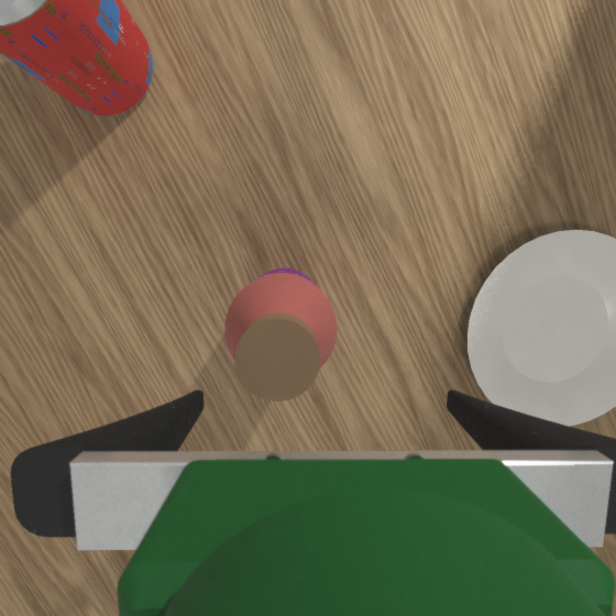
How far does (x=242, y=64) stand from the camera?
263 millimetres

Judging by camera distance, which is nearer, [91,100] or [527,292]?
[91,100]

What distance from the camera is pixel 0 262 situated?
0.274 m

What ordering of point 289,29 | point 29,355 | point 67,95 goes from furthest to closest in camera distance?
point 29,355
point 289,29
point 67,95

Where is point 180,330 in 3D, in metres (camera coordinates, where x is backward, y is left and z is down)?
(-0.289, 0.106, 0.019)

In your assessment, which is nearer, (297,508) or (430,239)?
(297,508)

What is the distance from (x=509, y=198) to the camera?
287 millimetres

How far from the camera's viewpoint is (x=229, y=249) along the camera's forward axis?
0.282 metres

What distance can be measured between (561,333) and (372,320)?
0.166 metres

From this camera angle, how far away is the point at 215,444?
305 millimetres

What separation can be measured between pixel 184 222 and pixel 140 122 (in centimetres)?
8.0

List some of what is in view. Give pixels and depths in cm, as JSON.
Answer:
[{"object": "can", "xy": [79, 51], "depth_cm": 19.1}, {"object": "plate", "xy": [549, 328], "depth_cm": 30.1}, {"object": "bottle", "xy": [279, 339], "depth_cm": 12.1}]

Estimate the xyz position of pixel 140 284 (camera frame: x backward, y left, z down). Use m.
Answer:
(-0.282, 0.136, -0.019)

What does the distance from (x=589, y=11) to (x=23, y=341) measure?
0.518 m

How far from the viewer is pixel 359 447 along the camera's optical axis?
0.312m

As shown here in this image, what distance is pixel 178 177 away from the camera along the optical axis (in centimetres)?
27.2

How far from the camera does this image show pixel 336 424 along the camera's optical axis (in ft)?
1.010

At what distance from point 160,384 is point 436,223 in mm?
267
